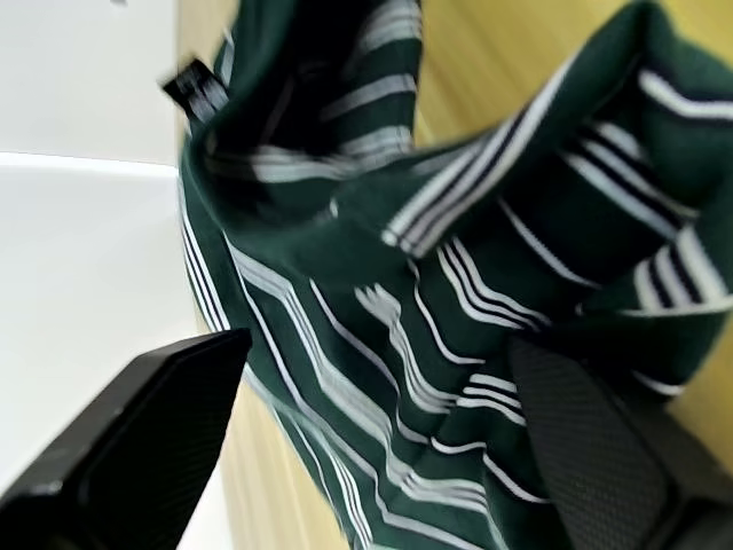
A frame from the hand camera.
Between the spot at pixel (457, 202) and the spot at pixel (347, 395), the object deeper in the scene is the spot at pixel (347, 395).
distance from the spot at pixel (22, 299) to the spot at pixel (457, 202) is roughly 789 mm
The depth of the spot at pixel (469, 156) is 80 mm.
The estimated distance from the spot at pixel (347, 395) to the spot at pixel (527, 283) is 82 mm.
